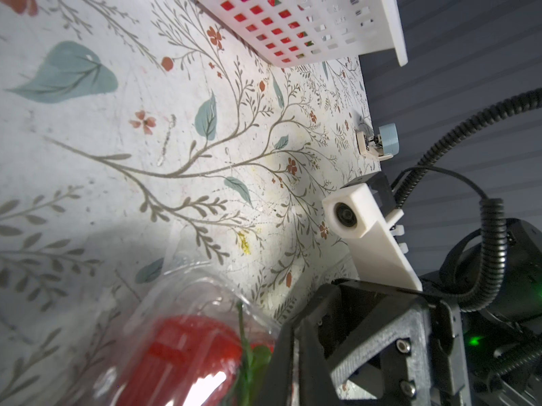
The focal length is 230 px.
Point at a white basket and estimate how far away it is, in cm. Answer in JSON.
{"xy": [296, 31], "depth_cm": 15.6}
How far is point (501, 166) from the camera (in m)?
0.496
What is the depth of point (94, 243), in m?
0.084
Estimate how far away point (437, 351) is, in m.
0.130
